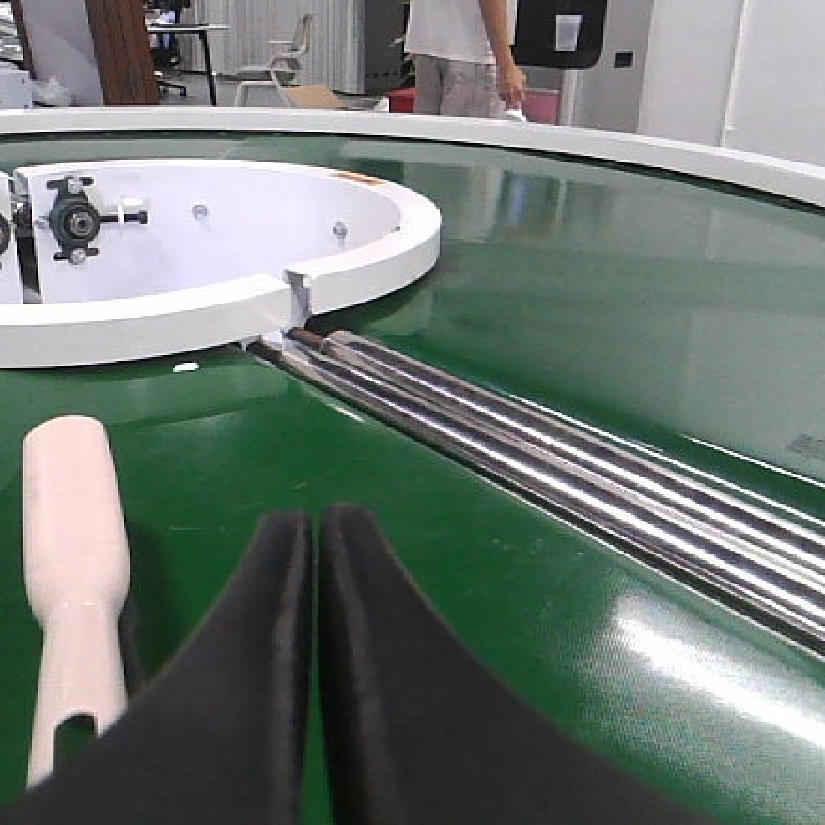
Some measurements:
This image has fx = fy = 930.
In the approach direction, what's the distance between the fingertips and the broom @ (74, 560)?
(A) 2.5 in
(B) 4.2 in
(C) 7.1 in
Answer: C
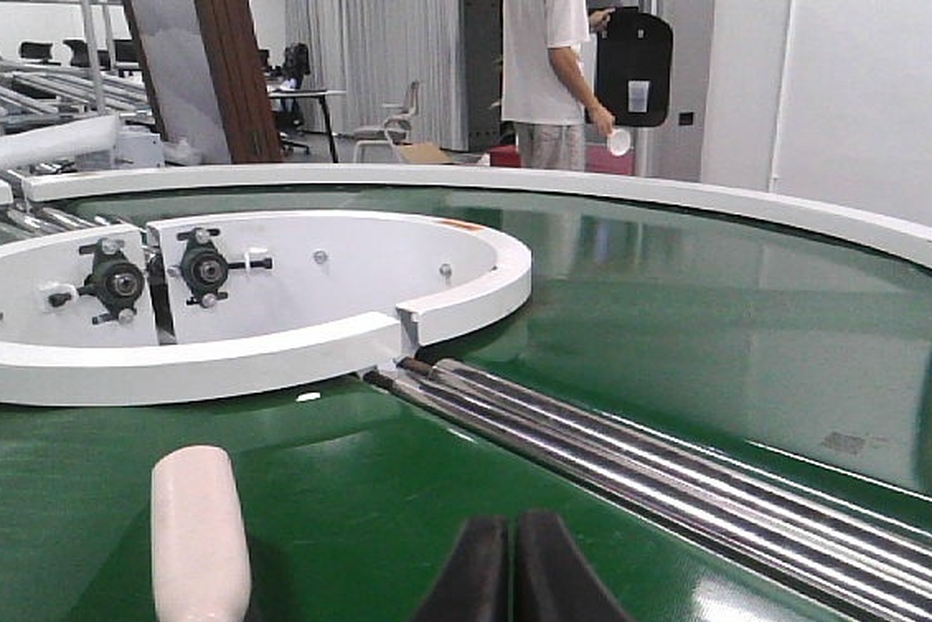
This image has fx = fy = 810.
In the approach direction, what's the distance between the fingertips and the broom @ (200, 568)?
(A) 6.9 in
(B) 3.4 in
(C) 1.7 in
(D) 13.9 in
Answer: A
